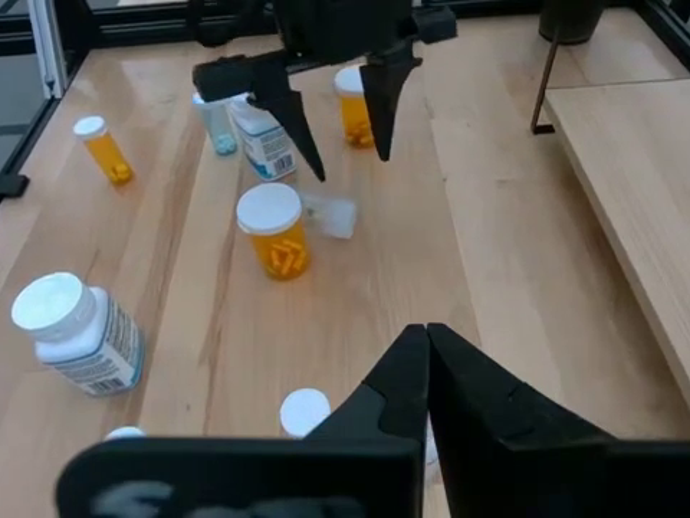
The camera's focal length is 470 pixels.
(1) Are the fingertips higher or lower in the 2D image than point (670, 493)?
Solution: Higher
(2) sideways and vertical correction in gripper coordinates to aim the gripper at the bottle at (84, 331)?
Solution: Left 0.186 metres and down 0.080 metres
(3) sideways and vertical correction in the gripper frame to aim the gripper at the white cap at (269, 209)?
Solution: Left 0.088 metres and down 0.025 metres
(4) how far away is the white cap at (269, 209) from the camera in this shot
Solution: Approx. 0.326 metres
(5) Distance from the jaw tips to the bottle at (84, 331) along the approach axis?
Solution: Approx. 0.146 metres
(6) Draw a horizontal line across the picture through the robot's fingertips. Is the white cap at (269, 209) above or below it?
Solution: Above
